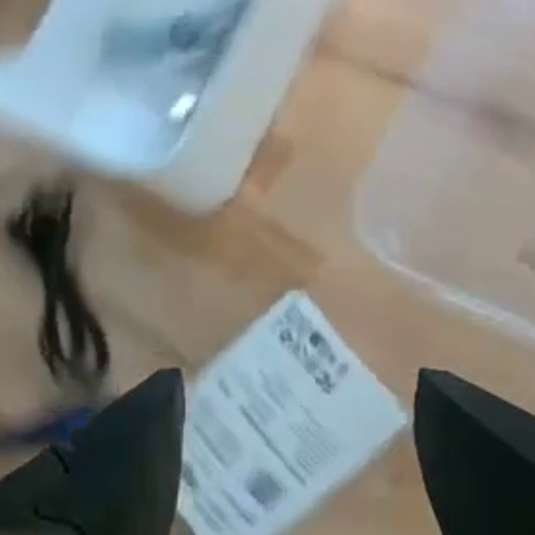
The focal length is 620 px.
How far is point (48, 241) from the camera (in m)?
0.373
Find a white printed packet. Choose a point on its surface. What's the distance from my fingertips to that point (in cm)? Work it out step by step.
Where the fingertips would meet: pixel (313, 405), depth: about 10.9 cm
White printed packet: pixel (281, 428), depth: about 28.9 cm
Ahead = object depth - fingertip depth = 28.9 - 10.9 = 18.0 cm
Right of the fingertips: about 0.3 cm
Down from the fingertips: about 4.1 cm
Straight-line distance = sqrt(ahead^2 + right^2 + down^2) = sqrt(18.0^2 + 0.3^2 + 4.1^2) = 18.5 cm
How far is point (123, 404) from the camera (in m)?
0.089
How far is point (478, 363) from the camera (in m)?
0.293
